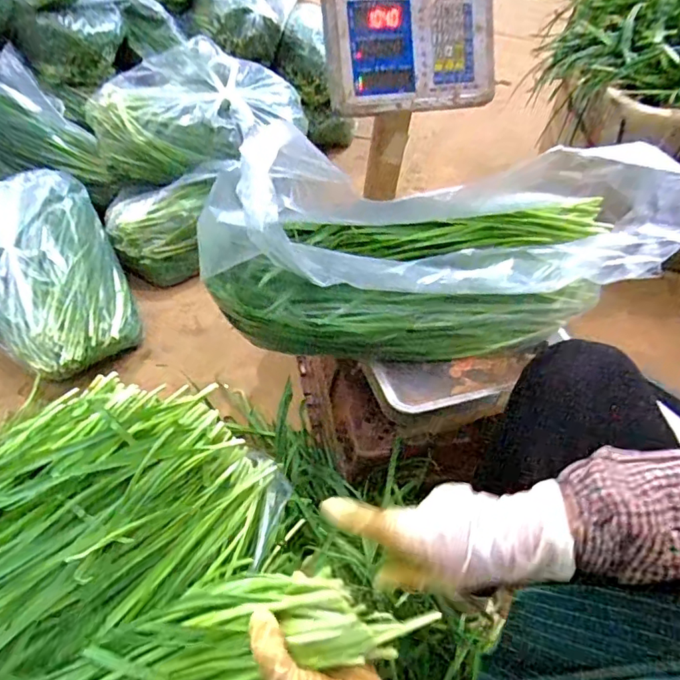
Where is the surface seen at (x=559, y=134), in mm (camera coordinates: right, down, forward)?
(505, -467, 1266)

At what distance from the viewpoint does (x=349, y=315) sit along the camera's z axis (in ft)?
2.22

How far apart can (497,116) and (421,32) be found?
777 mm

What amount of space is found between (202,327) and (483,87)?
65.5 centimetres

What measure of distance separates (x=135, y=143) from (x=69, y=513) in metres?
0.87

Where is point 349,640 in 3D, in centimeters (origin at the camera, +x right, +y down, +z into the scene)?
(0.6, 20.6, 33.1)

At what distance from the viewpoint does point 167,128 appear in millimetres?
1122

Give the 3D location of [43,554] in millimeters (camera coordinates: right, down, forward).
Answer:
(-314, 227, 505)

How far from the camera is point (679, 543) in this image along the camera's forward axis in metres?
0.34

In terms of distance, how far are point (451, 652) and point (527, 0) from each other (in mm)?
1364

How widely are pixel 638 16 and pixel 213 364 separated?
108.3cm

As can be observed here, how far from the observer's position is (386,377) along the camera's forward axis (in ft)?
2.29

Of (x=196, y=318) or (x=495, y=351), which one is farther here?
(x=196, y=318)

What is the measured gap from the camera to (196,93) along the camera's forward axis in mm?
1171

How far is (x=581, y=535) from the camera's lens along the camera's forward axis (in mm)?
351

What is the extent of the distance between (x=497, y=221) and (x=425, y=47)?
0.958 ft

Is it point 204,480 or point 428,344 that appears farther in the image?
point 428,344

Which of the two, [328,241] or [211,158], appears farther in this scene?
[211,158]

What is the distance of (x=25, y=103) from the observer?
1.11m

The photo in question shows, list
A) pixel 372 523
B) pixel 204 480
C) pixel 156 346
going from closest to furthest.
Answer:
pixel 372 523
pixel 204 480
pixel 156 346

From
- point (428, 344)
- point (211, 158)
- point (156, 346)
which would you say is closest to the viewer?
point (428, 344)

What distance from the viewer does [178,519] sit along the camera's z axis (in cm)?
56.2

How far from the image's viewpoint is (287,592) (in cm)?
36.2
